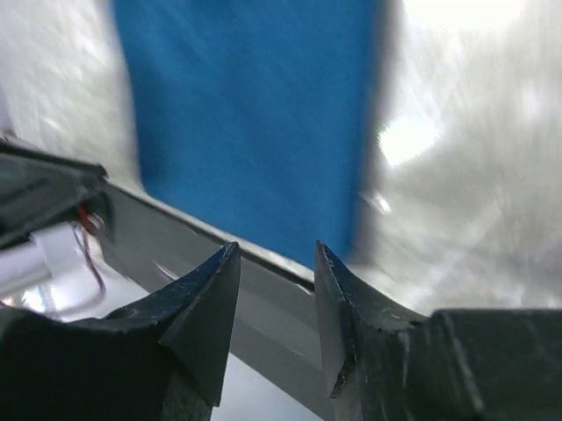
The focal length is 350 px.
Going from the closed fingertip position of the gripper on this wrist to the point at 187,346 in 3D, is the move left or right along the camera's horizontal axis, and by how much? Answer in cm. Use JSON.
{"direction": "left", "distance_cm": 1.7}

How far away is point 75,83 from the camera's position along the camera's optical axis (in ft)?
1.21

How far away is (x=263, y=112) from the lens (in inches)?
8.25

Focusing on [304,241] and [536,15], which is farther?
[304,241]

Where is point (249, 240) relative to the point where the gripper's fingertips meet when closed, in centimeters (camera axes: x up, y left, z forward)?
(-0.6, 2.3, 11.1)

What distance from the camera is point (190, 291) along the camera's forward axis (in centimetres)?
9.1

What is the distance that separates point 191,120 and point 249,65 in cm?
7.3

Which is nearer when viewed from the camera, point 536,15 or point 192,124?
point 536,15

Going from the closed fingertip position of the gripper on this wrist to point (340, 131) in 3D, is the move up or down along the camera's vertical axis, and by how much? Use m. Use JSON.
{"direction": "up", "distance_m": 0.059}

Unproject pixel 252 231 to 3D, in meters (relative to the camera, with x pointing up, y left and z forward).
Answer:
(-0.016, 0.026, 0.253)

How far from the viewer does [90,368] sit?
4.6 cm

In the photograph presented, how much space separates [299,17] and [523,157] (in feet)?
0.40

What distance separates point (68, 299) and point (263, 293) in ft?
1.67

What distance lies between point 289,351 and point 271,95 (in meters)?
0.20

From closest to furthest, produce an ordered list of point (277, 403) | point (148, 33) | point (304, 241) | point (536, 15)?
point (536, 15) < point (304, 241) < point (148, 33) < point (277, 403)

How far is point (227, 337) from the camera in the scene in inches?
4.84

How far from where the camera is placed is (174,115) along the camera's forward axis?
0.874 ft

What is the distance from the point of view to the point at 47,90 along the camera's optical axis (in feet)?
1.38

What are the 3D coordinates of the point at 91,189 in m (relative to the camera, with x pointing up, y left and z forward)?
(0.014, 0.151, 0.263)

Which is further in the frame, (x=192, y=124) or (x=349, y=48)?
(x=192, y=124)

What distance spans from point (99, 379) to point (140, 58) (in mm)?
280

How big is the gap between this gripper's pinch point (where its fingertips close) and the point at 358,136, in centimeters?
7.4

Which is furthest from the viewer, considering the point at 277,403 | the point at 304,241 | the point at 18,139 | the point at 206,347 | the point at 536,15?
the point at 18,139

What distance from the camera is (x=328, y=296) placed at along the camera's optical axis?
93 mm

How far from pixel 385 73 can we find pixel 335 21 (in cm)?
3.4

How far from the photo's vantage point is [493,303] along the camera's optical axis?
0.542 feet

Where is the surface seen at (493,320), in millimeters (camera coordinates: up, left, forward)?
(-11, -20, 33)
